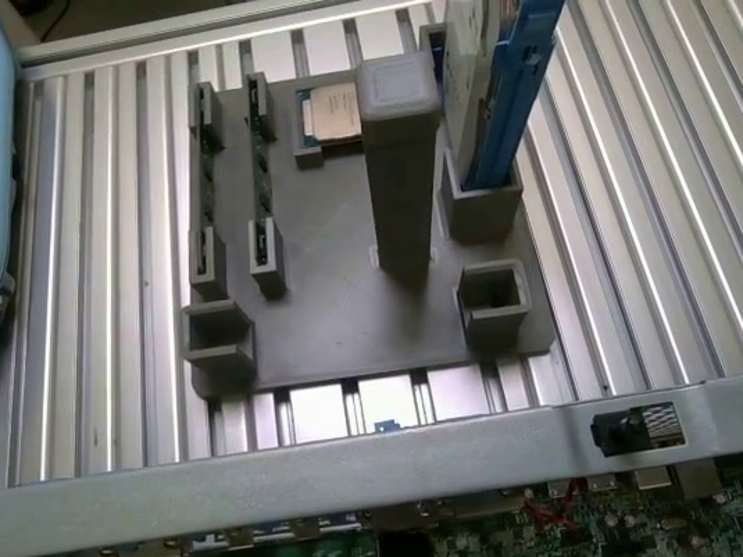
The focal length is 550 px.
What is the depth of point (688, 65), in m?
0.37
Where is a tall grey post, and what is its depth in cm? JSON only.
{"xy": [399, 111], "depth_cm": 19.6}
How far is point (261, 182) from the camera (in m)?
0.34
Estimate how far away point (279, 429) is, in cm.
30.6
